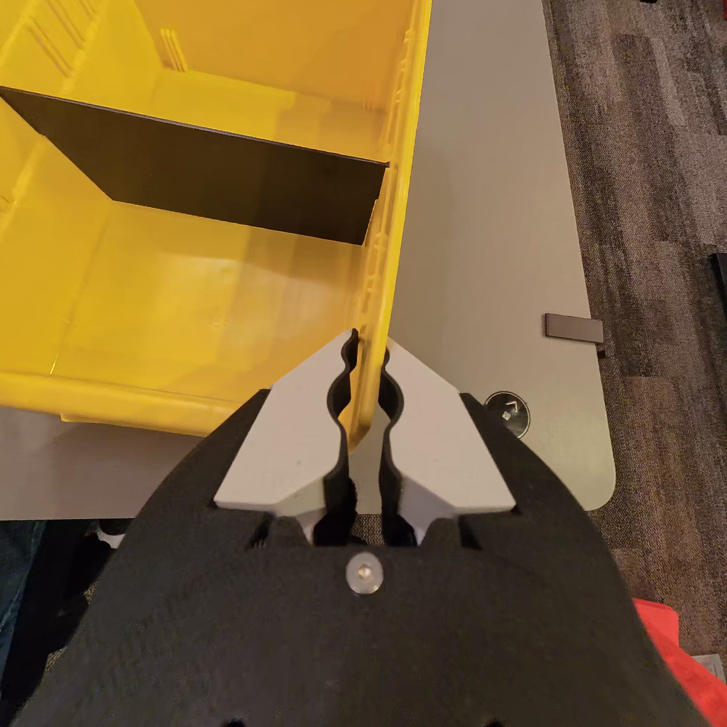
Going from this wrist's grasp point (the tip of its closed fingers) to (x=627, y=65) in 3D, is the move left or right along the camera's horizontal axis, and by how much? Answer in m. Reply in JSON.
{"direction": "right", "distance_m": 1.109}

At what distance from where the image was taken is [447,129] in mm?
266

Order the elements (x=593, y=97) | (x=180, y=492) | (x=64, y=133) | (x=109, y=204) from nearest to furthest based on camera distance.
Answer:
(x=180, y=492)
(x=64, y=133)
(x=109, y=204)
(x=593, y=97)

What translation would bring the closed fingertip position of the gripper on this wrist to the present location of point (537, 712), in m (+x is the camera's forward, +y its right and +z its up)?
(-0.115, 0.021, -0.058)

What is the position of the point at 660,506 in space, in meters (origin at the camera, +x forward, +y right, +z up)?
(0.917, 0.893, -0.431)

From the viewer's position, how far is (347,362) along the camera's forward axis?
0.119 m

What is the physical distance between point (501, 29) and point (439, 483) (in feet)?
1.426

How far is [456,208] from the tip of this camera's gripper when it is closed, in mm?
167

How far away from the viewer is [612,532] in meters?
0.890

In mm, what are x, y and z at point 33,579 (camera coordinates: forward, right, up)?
(296, -320, -210)

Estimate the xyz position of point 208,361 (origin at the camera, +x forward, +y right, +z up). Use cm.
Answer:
(20.6, -10.5, 0.1)

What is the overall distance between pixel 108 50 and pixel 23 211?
13.1 centimetres

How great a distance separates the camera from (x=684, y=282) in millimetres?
1084

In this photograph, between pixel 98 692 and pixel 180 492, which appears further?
pixel 180 492

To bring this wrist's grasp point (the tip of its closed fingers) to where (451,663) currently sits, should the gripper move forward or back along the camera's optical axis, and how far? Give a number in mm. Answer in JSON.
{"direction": "back", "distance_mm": 112}

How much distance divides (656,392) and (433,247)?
46.63 inches

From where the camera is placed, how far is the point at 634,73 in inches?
50.14

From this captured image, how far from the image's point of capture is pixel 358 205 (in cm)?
19.2

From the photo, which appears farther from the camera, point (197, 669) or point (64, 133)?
point (64, 133)

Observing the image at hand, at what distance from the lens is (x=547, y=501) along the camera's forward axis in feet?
0.213

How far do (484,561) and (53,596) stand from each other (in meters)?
0.490

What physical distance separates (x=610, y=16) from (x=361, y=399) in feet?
7.326

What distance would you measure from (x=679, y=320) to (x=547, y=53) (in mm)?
1195

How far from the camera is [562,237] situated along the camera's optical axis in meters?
0.252

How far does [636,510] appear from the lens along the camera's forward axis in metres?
0.909

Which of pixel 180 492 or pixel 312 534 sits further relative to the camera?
pixel 312 534

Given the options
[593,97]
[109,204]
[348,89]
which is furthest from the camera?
[593,97]
